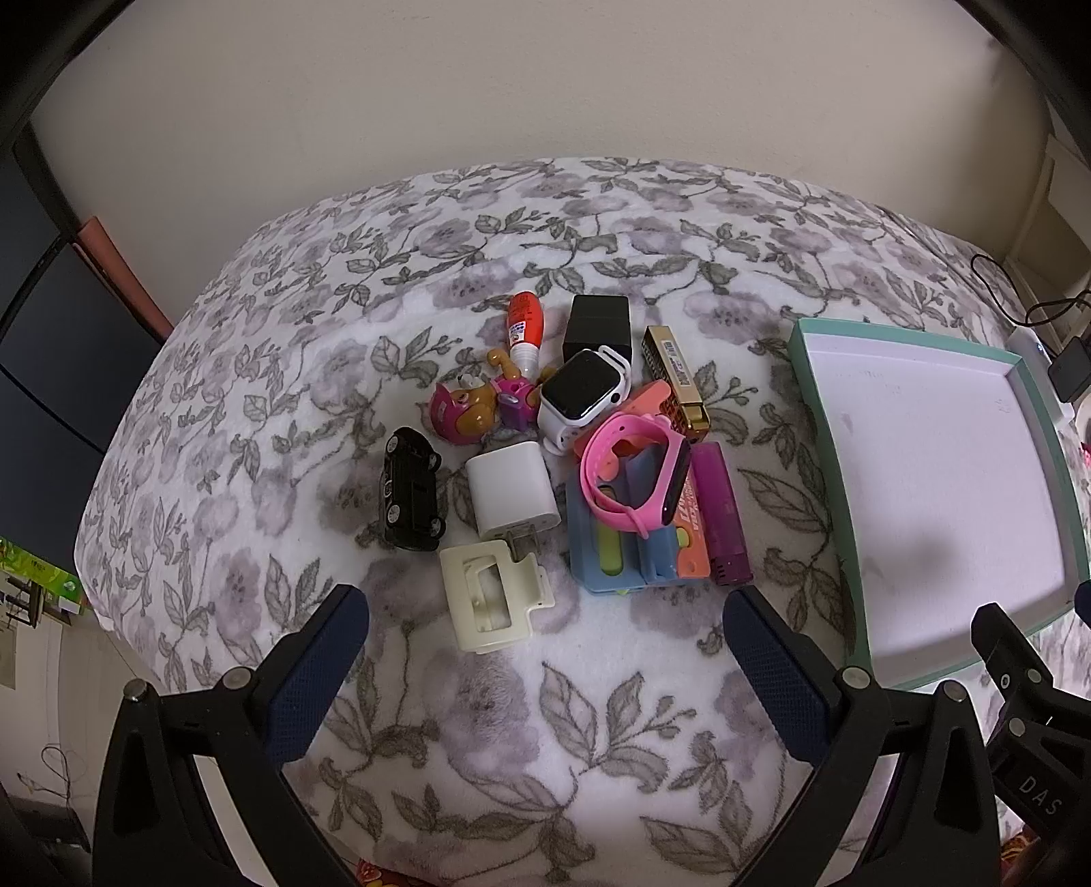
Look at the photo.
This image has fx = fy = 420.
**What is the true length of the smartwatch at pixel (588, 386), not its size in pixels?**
About 5.8 centimetres

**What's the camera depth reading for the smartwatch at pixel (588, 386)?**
About 20.9 centimetres

